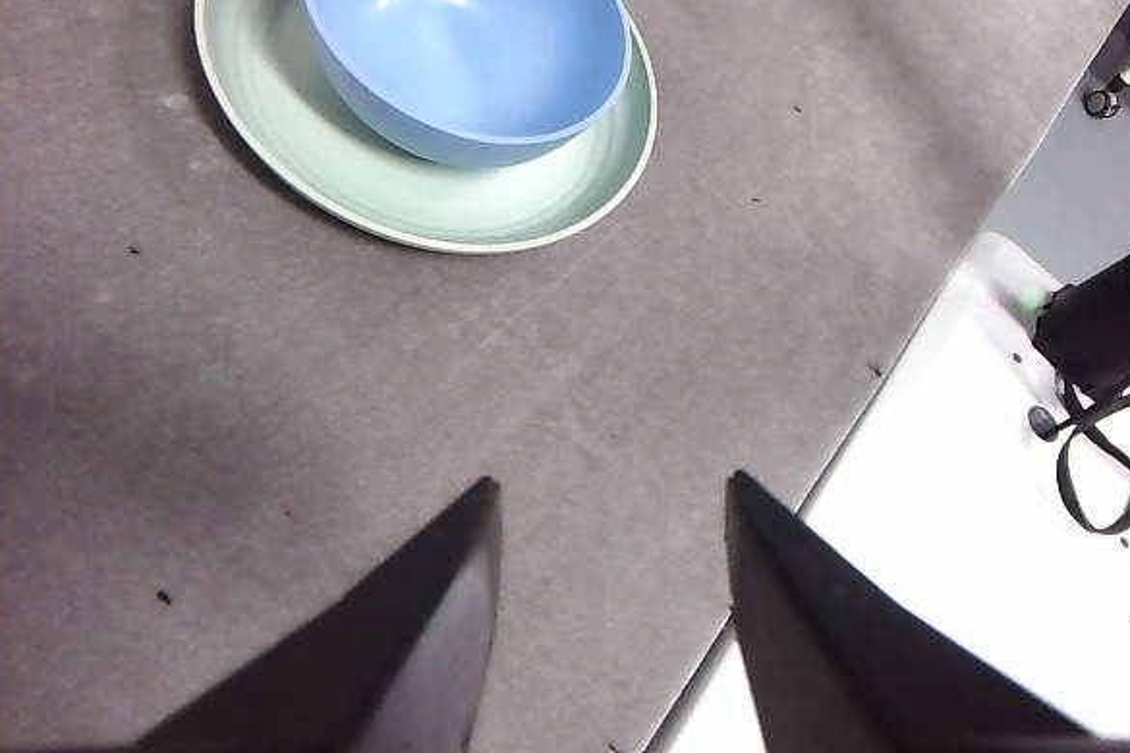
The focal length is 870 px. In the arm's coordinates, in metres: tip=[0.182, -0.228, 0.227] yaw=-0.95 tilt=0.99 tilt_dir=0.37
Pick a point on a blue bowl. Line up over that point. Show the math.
Blue bowl: at (458, 10)
Going straight down, the gripper lands at: (396, 713)
Error right in the image: about -0.016 m (measured parallel to the ground, though from here the point appears right of the landing spot)
Error up in the image: about 0.303 m
Image right, in the arm's axes = (cos(yaw), sin(yaw)) = (cos(-0.95), sin(-0.95)) = (0.582, -0.813)
Image up, in the arm's axes = (-sin(yaw), cos(yaw)) = (0.813, 0.582)
Move = error right * image right + error up * image up = -0.016 * (0.582, -0.813) + 0.303 * (0.813, 0.582) = (0.237, 0.189) m
Target = tip + move = (0.182, -0.228) + (0.237, 0.189) = (0.419, -0.039) m
Length of the move = sqrt(0.237^2 + 0.189^2) = 0.303 m
Lined up to begin with (within 0.02 m)? 0.303 >= 0.02, so no
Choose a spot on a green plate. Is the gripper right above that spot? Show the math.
Green plate: at (277, 116)
Going straight down, the gripper lands at: (396, 713)
Error right in the image: about -0.080 m
Error up in the image: about 0.211 m
Image right, in the arm's axes = (cos(yaw), sin(yaw)) = (cos(-0.95), sin(-0.95)) = (0.582, -0.813)
Image up, in the arm's axes = (-sin(yaw), cos(yaw)) = (0.813, 0.582)
Move = error right * image right + error up * image up = -0.080 * (0.582, -0.813) + 0.211 * (0.813, 0.582) = (0.125, 0.188) m
Target = tip + move = (0.182, -0.228) + (0.125, 0.188) = (0.307, -0.040) m
Length of the move = sqrt(0.125^2 + 0.188^2) = 0.226 m
Lined up (within 0.02 m)? 0.226 >= 0.02, so no
